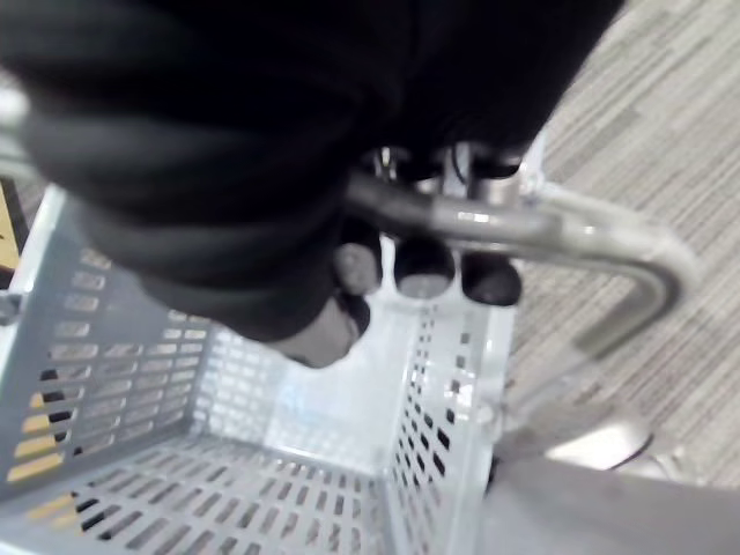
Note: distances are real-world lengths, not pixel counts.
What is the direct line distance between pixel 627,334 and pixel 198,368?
363 mm.
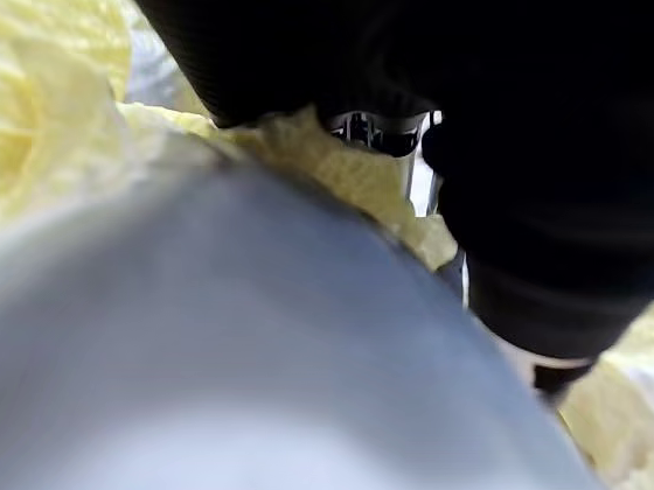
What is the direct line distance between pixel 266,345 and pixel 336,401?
22 mm.
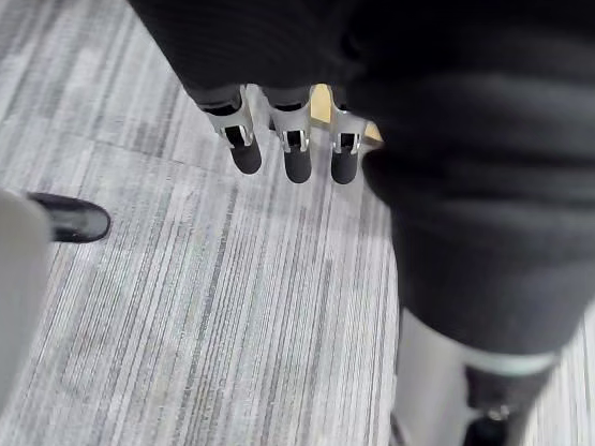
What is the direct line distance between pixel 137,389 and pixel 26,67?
565 mm.
